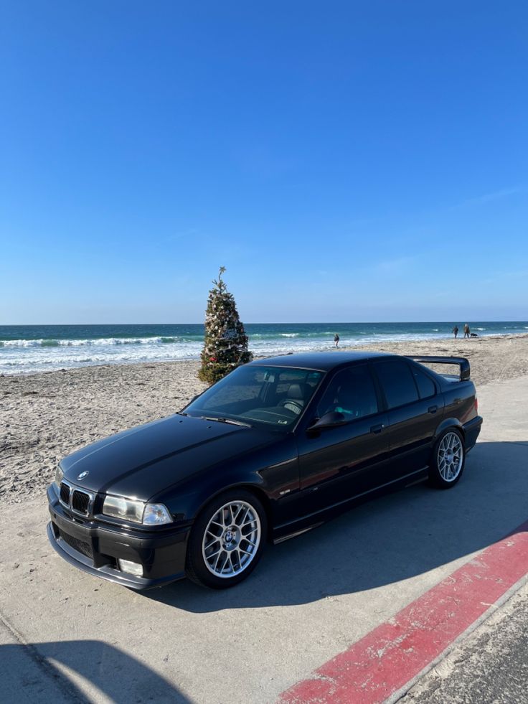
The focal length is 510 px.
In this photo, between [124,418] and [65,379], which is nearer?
[124,418]

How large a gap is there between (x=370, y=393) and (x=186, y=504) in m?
2.18

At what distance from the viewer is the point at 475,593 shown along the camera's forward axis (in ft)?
10.6

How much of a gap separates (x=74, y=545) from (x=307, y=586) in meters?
1.60

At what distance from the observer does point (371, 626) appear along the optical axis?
9.64ft

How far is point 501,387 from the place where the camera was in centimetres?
1235

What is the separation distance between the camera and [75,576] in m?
3.65

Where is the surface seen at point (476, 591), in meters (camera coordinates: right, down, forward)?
(1.36, 1.53, 3.27)

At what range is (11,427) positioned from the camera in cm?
872

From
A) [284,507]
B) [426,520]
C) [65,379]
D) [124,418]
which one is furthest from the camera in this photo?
[65,379]

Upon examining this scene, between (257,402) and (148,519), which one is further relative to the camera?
(257,402)

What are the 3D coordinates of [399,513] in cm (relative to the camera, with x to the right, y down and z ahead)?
(124, 147, 465)

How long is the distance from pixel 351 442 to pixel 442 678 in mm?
1956

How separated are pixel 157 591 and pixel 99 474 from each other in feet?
2.89

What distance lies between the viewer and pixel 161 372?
1867 cm

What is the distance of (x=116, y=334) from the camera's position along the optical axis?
73562 millimetres

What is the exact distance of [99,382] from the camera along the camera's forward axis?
15273mm

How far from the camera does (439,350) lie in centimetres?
2977

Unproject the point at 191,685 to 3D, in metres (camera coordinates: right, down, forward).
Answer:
(-0.36, 1.63, 2.50)

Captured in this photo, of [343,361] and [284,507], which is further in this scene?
[343,361]

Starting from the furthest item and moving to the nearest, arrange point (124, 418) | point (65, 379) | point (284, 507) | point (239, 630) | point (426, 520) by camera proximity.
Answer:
point (65, 379), point (124, 418), point (426, 520), point (284, 507), point (239, 630)

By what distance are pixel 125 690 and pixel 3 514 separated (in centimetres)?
300

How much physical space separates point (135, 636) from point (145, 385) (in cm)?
1200
